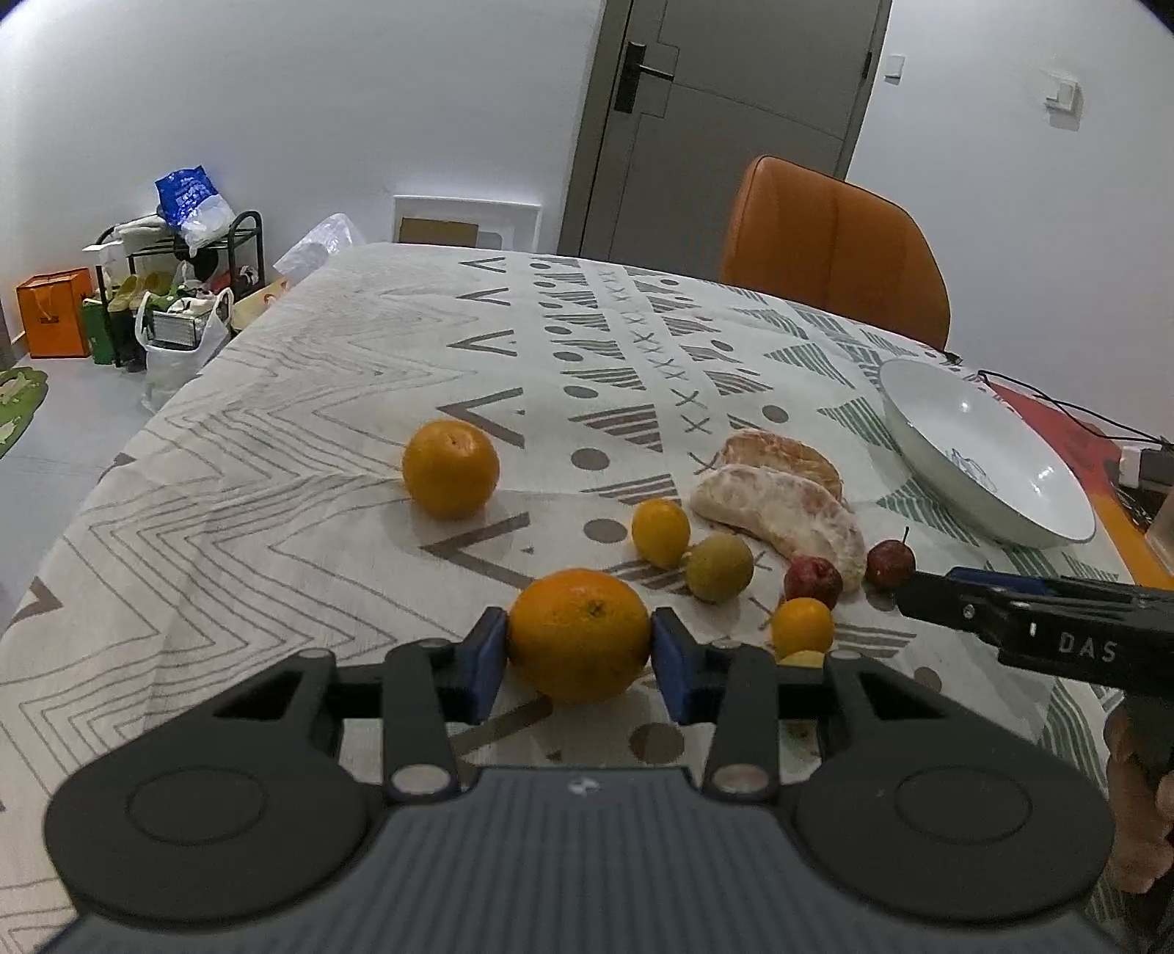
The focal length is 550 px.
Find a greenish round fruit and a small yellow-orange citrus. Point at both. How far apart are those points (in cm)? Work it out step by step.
Greenish round fruit: at (720, 567), depth ≈ 20.1 cm
Small yellow-orange citrus: at (661, 533), depth ≈ 21.3 cm
Offset across the image ≈ 2.5 cm
Depth offset = 21.3 - 20.1 = 1.2 cm
Distance = √(offset across the image² + depth offset²) = √(2.5² + 1.2²) = 2.8 cm
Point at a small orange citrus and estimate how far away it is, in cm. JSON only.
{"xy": [802, 626], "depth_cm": 18.4}
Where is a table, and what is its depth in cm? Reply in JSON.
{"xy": [294, 412], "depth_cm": 24.8}
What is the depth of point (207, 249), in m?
1.333
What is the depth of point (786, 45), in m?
1.196
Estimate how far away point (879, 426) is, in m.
0.355
